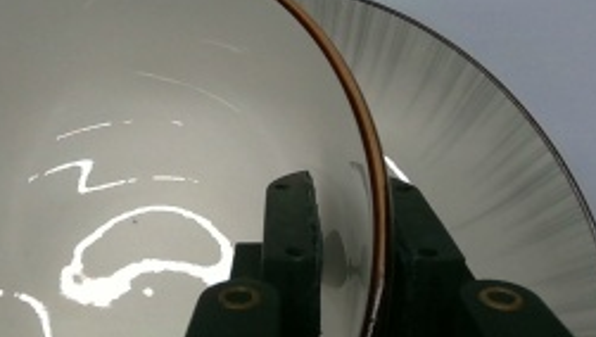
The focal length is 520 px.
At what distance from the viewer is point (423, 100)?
0.444 feet

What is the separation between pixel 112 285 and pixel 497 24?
0.13 meters

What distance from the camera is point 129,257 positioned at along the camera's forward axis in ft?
0.39

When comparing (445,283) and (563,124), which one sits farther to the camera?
(563,124)

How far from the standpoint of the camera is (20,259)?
0.380 ft

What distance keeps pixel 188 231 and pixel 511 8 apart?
11.8 cm

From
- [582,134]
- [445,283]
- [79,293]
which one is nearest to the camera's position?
[445,283]

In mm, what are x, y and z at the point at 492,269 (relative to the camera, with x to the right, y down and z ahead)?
(47, 25, 125)

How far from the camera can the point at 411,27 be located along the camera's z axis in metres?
0.13

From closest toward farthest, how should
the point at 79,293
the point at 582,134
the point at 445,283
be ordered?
1. the point at 445,283
2. the point at 79,293
3. the point at 582,134

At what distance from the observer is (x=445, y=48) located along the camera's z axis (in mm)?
128

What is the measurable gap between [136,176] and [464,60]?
0.274ft

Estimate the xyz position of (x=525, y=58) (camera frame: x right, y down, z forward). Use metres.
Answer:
(0.067, -0.032, 0.153)

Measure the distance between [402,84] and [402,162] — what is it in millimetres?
21

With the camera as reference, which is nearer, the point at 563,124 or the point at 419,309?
the point at 419,309

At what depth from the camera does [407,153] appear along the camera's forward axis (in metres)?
0.14

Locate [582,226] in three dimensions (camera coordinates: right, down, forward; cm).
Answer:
(6.2, 1.3, 11.2)

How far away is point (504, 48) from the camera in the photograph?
0.509 ft

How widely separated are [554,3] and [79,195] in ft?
0.48

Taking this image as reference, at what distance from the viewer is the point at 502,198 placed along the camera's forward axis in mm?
126

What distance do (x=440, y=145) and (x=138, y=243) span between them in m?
0.08

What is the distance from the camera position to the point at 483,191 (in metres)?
0.13
